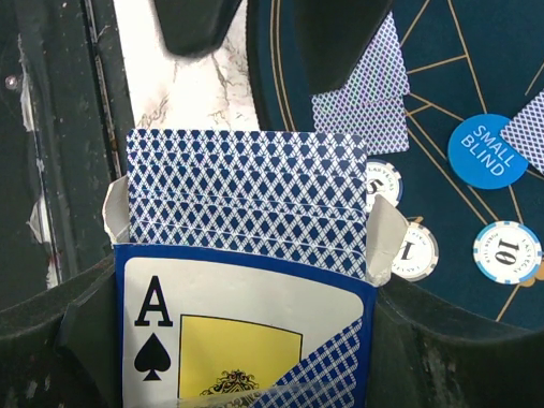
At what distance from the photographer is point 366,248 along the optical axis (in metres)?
0.096

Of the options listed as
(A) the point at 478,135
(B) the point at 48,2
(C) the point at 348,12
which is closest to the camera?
(C) the point at 348,12

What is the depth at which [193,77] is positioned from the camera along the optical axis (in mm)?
331

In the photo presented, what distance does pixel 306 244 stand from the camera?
9.8 cm

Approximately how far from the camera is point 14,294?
0.342 m

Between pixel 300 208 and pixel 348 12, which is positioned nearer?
pixel 300 208

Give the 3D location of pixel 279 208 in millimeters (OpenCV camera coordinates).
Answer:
(2, 1, 99)

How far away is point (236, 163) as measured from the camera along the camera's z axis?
10.1cm

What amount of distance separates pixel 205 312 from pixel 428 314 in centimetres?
5.2

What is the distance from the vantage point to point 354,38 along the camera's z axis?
137 millimetres

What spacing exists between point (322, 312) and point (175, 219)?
4.2 centimetres

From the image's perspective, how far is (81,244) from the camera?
1.111 ft

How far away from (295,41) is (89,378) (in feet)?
0.925

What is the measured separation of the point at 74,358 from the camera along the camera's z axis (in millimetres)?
82

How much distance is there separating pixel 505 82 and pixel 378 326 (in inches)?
10.21

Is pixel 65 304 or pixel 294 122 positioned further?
pixel 294 122

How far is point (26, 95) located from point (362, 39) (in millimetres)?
333

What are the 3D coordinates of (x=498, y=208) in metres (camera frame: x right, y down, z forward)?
(0.148, 0.003, 0.278)

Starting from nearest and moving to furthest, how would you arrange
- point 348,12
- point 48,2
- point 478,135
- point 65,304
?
1. point 65,304
2. point 348,12
3. point 478,135
4. point 48,2

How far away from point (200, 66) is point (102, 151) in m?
0.107

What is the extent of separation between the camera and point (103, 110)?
1.145 ft

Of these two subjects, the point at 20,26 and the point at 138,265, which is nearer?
the point at 138,265

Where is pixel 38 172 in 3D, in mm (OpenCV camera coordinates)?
(-198, -27, 349)
